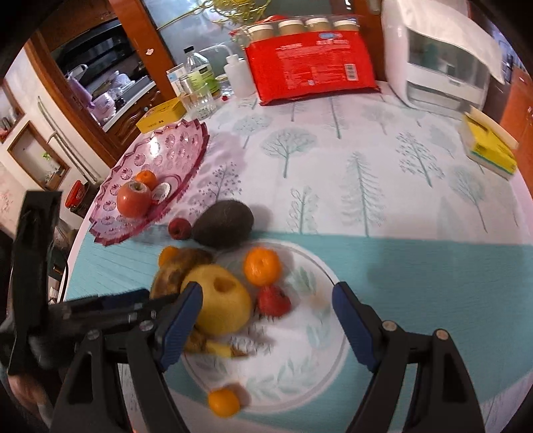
### distance camera the red apple at column 134, row 197
Use meters. Number only.
0.284

### how wide the small orange at column 262, row 266 is? Use meters. Number only.
0.039

### distance camera the plate at column 298, row 350
Use meters. Number only.
0.179

### Range to the small orange at column 262, row 266? Use meters. Number only.
0.198

### If you measured straight from the plate at column 298, row 350 to the small orange at column 262, row 266 with a ruler, what would you get? Use meters. Number only.
0.096

